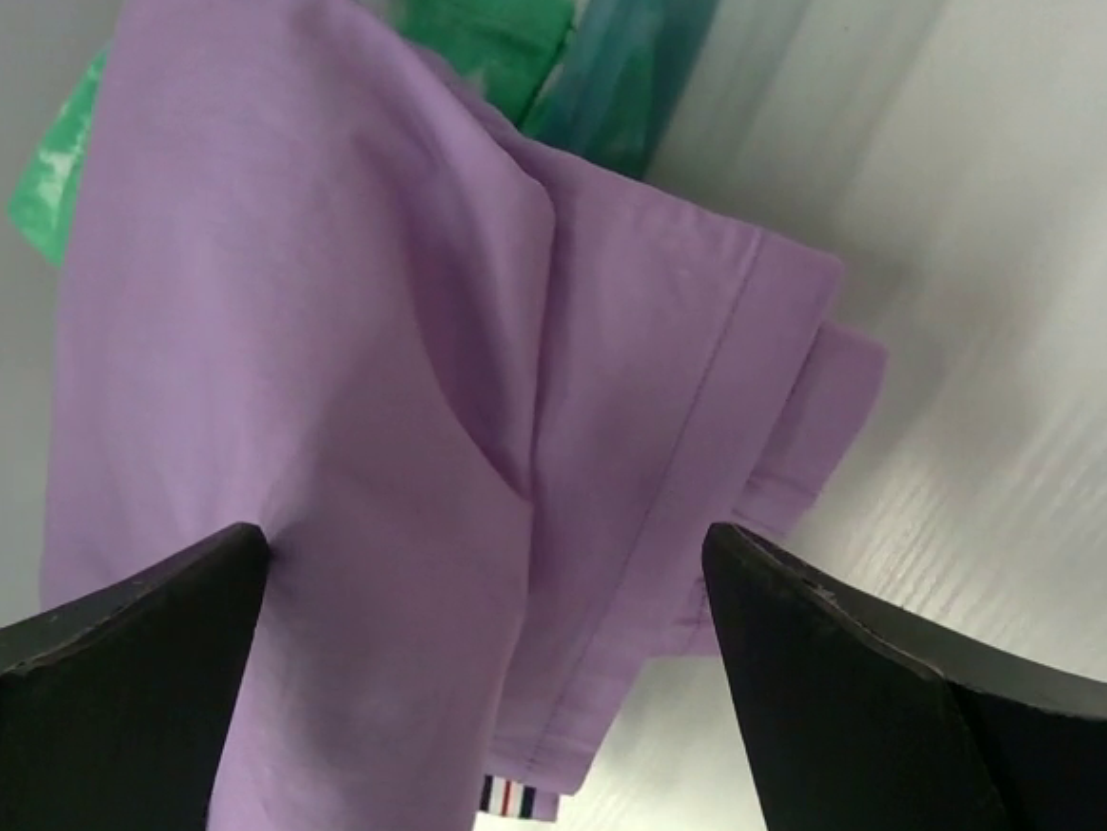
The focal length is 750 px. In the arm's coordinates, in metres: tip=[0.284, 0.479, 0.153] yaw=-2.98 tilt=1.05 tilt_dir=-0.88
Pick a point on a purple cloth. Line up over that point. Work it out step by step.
Purple cloth: at (369, 326)
Where the gripper would land: (612, 515)
Offset right in the image ~ -0.026 m
Offset up in the image ~ 0.044 m
Image right, in the arm's axes = (cos(yaw), sin(yaw)) = (cos(-2.98), sin(-2.98)) = (-0.987, -0.161)
Image up, in the arm's axes = (-sin(yaw), cos(yaw)) = (0.161, -0.987)
Move = offset right * image right + offset up * image up = -0.026 * (-0.987, -0.161) + 0.044 * (0.161, -0.987) = (0.033, -0.039) m
Target = tip + move = (0.284, 0.479) + (0.033, -0.039) = (0.317, 0.440) m
Length of the move = sqrt(0.033**2 + (-0.039)**2) = 0.051 m
Lined up before moving (within 0.02 m)? 0.051 >= 0.02, so no
